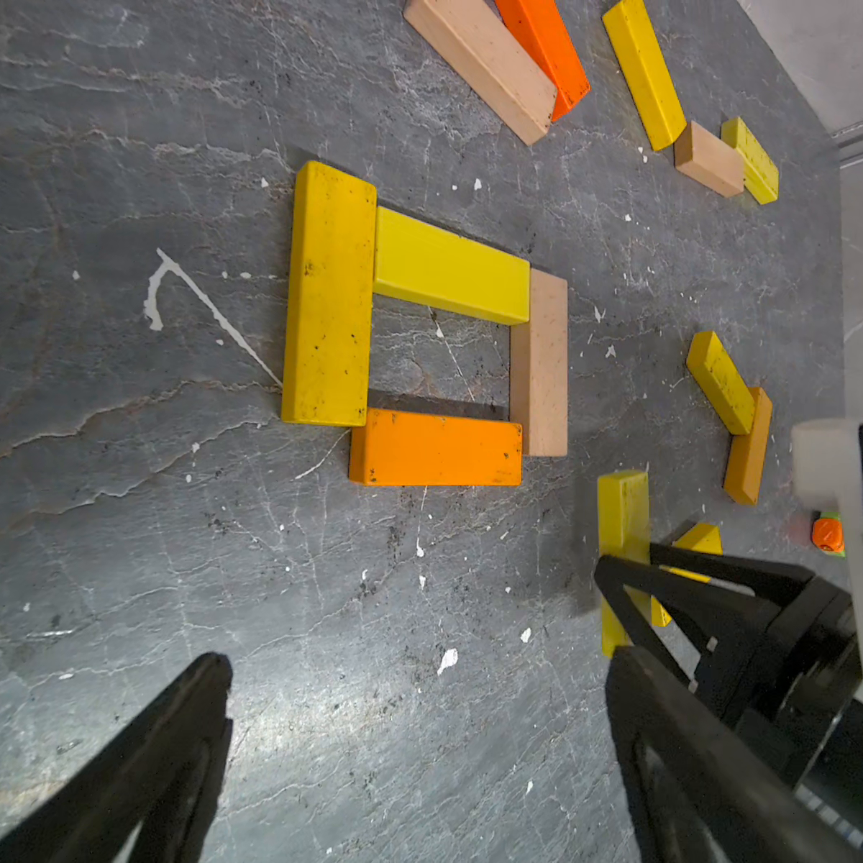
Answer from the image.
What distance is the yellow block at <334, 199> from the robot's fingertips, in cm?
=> 15.3
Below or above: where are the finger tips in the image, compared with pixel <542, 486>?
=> below
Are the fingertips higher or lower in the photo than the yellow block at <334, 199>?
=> lower
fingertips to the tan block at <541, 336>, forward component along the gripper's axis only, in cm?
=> 17.1
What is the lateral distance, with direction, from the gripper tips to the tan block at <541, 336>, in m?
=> right: 0.061
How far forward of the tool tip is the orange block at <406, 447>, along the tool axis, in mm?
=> 105
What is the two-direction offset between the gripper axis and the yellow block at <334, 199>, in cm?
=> left: 3.2, up: 7.3
